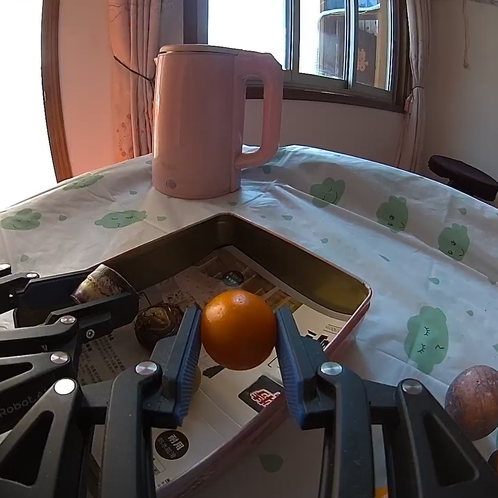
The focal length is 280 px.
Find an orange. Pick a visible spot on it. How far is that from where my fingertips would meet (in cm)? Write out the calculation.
Where the fingertips would meet: at (237, 320), depth ≈ 12.9 cm
Orange: at (238, 327), depth ≈ 10.4 cm
Forward = object depth - fingertip depth = 10.4 - 12.9 = -2.5 cm
Right of the fingertips ≈ 0.0 cm
Down from the fingertips ≈ -0.4 cm
Total distance = sqrt(forward^2 + right^2 + down^2) = sqrt((-2.5)^2 + 0.0^2 + (-0.4)^2) = 2.5 cm
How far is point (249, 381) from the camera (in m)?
0.157
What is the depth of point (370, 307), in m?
0.208
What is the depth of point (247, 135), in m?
1.234
